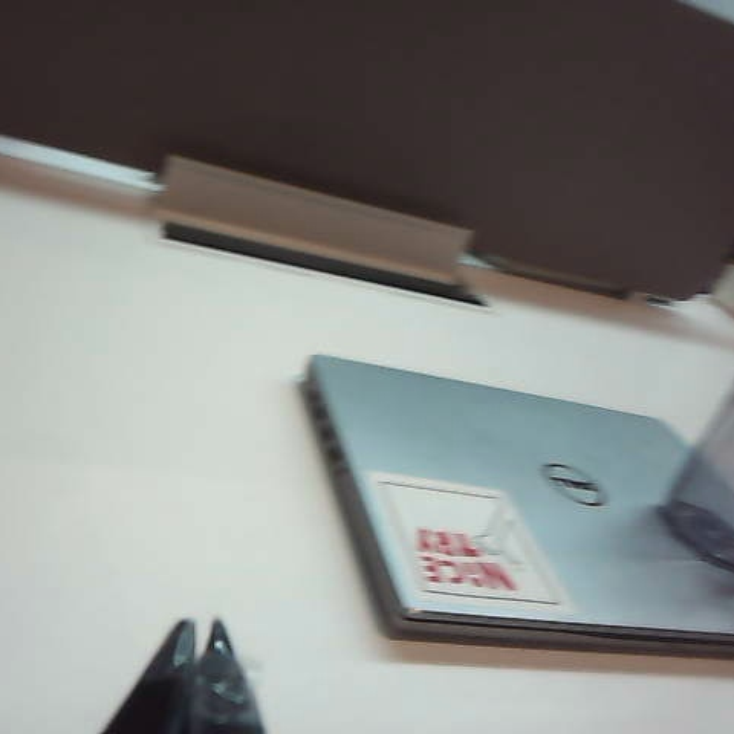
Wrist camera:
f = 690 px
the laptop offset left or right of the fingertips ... Right 14cm.
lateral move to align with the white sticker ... Right 11cm.
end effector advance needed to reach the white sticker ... 21cm.
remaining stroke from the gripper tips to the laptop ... 24cm.
